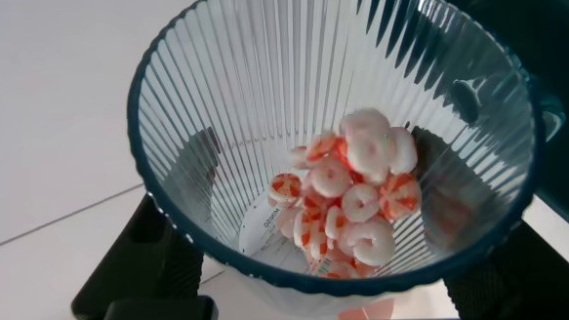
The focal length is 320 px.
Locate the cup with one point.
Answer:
[340, 125]

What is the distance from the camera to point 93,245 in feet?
1.824

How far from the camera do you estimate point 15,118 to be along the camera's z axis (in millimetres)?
377

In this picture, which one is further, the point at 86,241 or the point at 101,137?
the point at 86,241

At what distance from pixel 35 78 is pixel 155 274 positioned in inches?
15.89

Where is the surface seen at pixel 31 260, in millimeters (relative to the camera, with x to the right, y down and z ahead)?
(-423, 169, 527)

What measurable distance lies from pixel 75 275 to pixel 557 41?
73.1 cm

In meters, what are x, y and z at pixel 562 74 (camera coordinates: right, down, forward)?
(0.134, -0.041, 0.149)

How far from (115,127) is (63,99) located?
0.071m

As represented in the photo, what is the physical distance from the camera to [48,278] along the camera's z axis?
1.852 feet

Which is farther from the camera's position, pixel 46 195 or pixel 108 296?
pixel 46 195

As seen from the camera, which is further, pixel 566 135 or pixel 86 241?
pixel 86 241

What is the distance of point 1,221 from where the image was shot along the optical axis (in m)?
0.463

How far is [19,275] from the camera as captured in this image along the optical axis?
538mm

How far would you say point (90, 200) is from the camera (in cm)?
49.9

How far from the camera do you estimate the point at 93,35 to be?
0.348m

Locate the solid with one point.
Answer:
(354,198)

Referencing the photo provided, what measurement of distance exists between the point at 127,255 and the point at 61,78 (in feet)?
1.281

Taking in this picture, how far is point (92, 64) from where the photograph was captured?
0.369 m
